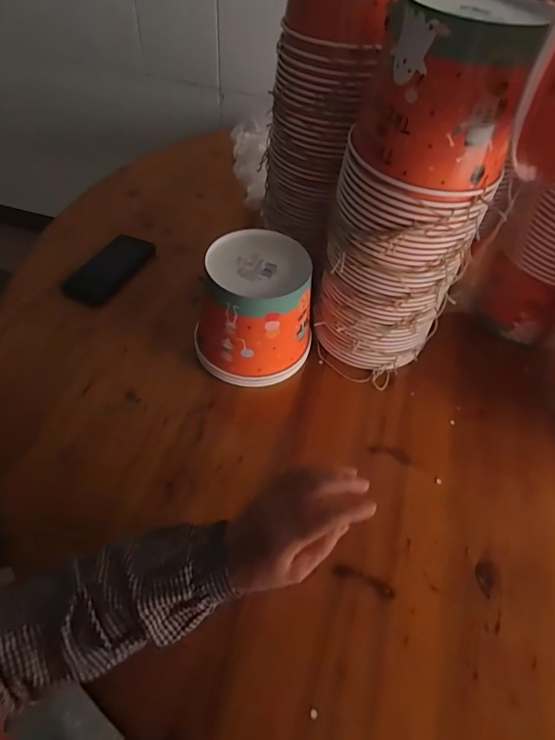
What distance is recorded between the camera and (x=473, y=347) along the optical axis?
24.86 inches

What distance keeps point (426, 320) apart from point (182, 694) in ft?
1.485

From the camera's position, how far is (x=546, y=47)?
0.221m

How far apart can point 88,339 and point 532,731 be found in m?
0.623

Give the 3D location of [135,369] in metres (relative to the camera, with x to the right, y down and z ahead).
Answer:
(-0.196, -0.005, 0.588)

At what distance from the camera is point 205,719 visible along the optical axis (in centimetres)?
37.7

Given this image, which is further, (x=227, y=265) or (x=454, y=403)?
(x=454, y=403)

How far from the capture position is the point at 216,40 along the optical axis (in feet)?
3.656

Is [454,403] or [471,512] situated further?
[454,403]

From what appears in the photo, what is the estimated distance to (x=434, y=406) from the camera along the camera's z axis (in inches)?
23.06

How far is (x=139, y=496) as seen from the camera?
0.484 m

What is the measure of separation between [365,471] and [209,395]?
8.59 inches

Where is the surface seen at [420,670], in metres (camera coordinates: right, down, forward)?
(0.126, 0.262, 0.415)

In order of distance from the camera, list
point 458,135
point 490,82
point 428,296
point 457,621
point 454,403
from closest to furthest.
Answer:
1. point 490,82
2. point 458,135
3. point 457,621
4. point 428,296
5. point 454,403

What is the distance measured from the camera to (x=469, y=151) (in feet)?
1.207

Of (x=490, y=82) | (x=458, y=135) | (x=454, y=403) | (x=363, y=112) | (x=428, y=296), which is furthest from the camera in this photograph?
(x=454, y=403)

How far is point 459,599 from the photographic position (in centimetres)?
45.1

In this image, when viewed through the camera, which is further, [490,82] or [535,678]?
[535,678]

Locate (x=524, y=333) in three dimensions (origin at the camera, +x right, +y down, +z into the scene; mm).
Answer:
(377, -60, 652)

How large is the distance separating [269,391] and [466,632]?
32.2 centimetres

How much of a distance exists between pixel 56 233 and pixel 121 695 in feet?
2.097

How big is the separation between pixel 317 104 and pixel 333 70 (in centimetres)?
4.0

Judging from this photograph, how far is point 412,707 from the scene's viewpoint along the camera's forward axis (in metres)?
0.403
